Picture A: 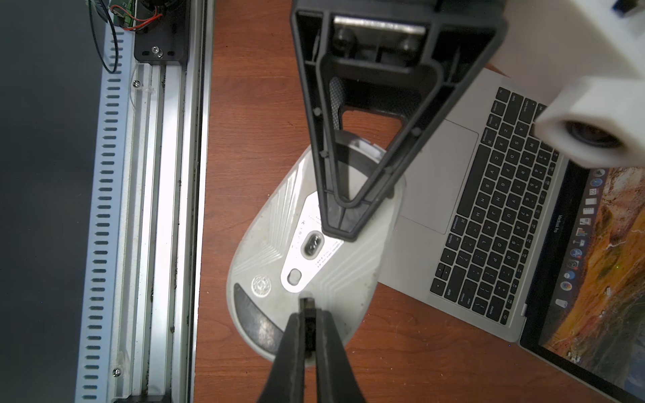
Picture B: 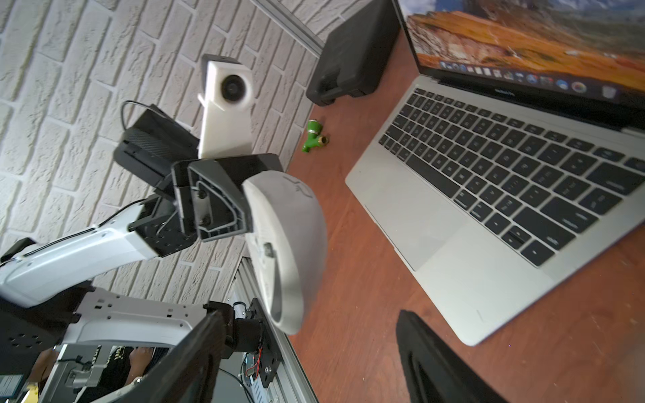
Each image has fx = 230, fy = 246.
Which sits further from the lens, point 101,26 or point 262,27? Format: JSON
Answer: {"result": "point 262,27"}
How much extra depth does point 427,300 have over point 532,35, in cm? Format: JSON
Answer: {"result_cm": 7.3}
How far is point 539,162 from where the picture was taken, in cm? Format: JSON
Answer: {"result_cm": 21.1}
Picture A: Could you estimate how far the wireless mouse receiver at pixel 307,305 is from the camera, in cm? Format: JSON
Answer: {"result_cm": 9.4}
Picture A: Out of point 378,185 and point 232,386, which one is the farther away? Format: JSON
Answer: {"result": "point 232,386"}
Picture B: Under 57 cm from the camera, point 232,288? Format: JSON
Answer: {"result": false}
